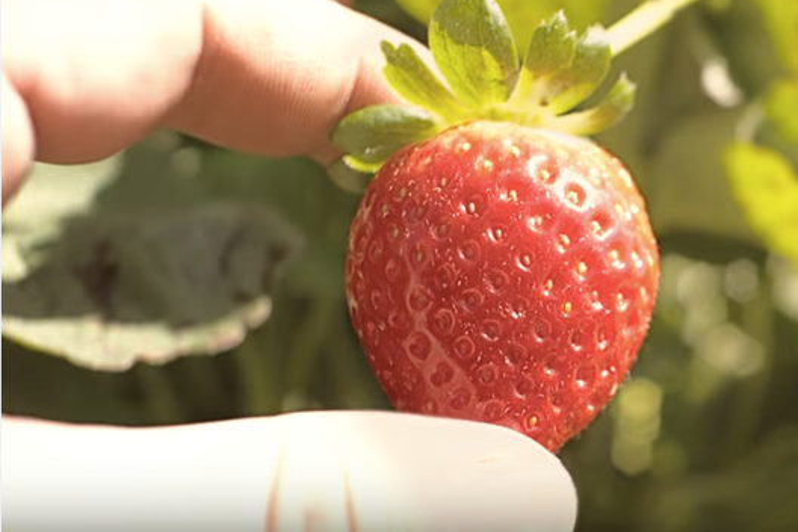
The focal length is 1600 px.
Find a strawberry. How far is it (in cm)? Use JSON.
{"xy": [496, 227], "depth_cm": 16.7}
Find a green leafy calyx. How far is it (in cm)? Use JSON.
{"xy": [487, 80], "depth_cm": 17.3}
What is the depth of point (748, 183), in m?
0.232
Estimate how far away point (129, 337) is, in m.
0.202
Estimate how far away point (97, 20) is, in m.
0.175
